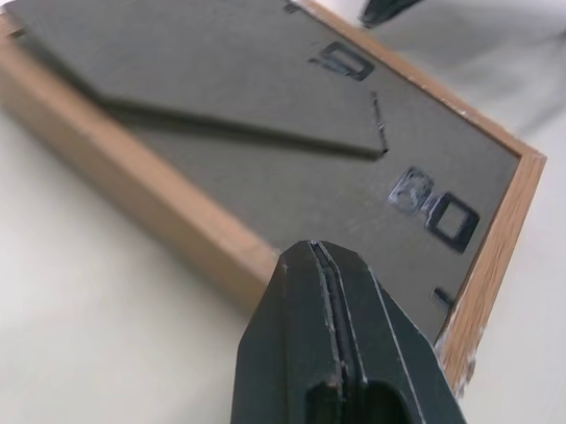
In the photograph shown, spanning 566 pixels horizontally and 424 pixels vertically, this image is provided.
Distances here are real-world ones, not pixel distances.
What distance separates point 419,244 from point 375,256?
0.058 feet

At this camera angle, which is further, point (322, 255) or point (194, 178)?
point (194, 178)

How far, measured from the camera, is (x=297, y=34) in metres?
0.17

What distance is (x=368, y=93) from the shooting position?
17.0cm

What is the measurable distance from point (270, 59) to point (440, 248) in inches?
3.58

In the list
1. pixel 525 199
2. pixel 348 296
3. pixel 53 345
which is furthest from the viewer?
pixel 525 199

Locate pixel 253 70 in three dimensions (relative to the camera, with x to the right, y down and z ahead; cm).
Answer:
(-1.0, -5.0, 14.6)

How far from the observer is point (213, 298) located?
11.9 centimetres

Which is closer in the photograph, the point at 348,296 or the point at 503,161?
the point at 348,296

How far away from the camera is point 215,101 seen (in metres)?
0.13

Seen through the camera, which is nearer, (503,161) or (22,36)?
(22,36)

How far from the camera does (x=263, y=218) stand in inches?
4.54

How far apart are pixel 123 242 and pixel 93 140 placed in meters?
0.03

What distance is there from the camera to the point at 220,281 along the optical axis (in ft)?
0.38

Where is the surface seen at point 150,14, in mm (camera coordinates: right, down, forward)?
(-45, -68, 140)

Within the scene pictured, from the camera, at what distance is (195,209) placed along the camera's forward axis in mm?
109

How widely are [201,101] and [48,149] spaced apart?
2.05 inches

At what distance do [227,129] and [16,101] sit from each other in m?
0.07

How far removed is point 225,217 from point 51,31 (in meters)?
0.08

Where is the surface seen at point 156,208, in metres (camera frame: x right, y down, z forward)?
(-0.035, -0.001, 0.111)

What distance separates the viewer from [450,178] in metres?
0.15

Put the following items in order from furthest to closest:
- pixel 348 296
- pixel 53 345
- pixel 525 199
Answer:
pixel 525 199
pixel 53 345
pixel 348 296

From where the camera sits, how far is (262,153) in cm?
12.8
